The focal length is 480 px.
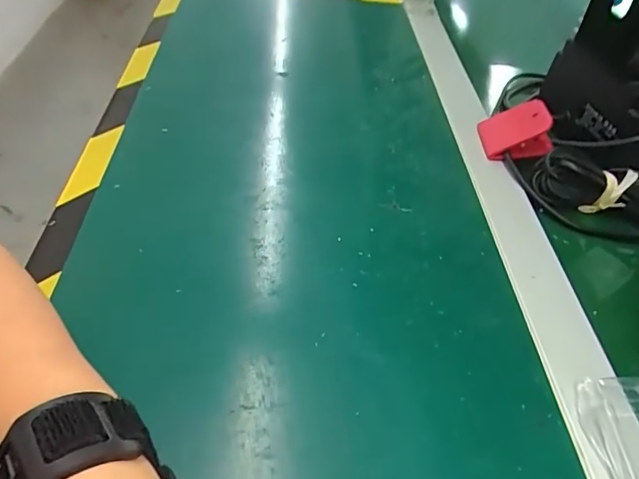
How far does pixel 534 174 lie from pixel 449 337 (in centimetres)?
17.8

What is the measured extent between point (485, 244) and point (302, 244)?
0.423 feet

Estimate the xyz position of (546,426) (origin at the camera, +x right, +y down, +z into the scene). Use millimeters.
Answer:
(117, 97, 249)

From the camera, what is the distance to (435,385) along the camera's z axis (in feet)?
0.85

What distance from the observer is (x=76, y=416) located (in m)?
0.15

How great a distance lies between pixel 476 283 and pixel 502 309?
0.89 inches

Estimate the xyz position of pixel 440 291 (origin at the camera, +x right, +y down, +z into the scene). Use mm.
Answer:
(76, 33, 303)

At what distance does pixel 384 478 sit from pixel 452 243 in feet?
0.55

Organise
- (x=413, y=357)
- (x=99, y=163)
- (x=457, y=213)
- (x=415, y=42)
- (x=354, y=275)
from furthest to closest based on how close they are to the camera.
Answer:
(x=415, y=42) → (x=99, y=163) → (x=457, y=213) → (x=354, y=275) → (x=413, y=357)

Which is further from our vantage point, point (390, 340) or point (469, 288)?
point (469, 288)

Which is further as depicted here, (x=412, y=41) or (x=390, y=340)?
(x=412, y=41)

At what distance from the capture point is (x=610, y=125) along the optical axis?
0.40 metres

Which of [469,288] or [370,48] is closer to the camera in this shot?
[469,288]

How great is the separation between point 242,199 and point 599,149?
1.099ft

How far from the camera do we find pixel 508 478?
0.23 meters

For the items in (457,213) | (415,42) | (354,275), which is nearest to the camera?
(354,275)

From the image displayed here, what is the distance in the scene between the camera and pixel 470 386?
0.859 ft

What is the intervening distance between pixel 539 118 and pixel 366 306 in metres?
0.23

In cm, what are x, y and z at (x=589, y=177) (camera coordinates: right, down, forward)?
(20.9, -4.8, 37.4)

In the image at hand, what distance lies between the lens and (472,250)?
0.33m

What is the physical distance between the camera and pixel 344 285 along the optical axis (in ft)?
0.98

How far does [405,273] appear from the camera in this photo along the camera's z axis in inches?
12.23

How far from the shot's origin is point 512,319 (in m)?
0.30
